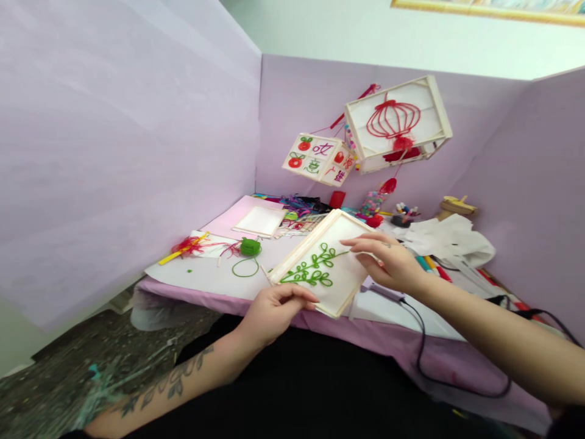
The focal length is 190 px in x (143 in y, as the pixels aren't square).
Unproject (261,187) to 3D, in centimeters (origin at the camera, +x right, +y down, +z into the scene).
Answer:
(-14.3, -19.6, 88.7)

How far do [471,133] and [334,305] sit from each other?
33.11 inches

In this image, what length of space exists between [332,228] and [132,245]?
0.346m

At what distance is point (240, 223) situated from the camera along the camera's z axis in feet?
1.940

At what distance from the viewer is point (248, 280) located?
1.320 feet

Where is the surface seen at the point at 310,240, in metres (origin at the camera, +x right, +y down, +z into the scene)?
(0.031, 0.046, 0.320)

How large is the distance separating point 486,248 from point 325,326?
49.8 cm

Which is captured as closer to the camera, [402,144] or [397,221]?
[402,144]

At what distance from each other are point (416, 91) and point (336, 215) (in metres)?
0.447

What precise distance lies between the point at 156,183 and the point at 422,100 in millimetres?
614

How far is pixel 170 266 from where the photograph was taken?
1.350 feet

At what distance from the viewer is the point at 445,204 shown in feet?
1.961

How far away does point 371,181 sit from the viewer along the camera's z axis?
2.489 feet

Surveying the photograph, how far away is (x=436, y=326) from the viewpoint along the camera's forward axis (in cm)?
33.4

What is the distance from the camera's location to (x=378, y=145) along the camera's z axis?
47.1cm

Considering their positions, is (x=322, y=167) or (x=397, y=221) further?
(x=397, y=221)

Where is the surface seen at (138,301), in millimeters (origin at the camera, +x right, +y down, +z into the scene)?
(-309, 220, 393)

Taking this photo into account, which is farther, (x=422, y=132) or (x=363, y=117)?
(x=363, y=117)

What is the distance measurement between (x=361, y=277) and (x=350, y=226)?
0.115 m

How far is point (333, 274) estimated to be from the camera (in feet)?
0.986

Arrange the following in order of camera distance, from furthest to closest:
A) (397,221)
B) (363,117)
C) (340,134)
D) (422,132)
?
(397,221) > (340,134) > (363,117) > (422,132)

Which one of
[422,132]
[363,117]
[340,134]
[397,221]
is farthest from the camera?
[397,221]

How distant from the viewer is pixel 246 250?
0.453 m
